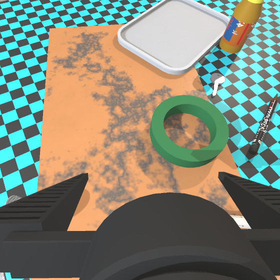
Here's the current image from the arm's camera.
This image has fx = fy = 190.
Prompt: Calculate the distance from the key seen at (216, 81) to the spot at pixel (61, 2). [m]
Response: approximately 0.398 metres

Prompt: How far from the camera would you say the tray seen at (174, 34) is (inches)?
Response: approximately 15.8 inches

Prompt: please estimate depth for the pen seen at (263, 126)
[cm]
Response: approximately 29.4 centimetres

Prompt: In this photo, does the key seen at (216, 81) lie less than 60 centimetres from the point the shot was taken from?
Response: yes

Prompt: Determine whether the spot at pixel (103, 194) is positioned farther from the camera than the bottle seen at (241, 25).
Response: no

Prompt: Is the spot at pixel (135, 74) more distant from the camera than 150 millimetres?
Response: yes

